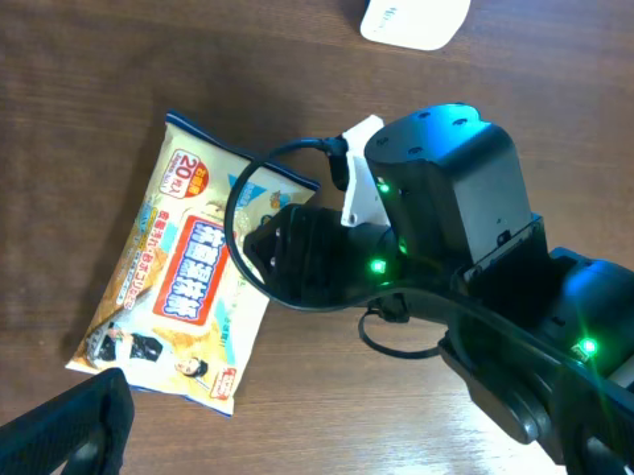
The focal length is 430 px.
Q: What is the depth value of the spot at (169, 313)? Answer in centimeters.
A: Looks like 35 centimeters.
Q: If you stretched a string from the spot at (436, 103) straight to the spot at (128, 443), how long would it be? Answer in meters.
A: approx 0.43 meters
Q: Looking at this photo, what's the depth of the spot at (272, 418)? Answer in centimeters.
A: Somewhere near 39 centimeters.
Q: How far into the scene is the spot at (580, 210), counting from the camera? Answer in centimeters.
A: 46 centimeters.
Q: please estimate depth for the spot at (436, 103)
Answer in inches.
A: Somewhere near 17 inches.
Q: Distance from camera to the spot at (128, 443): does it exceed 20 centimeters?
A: yes
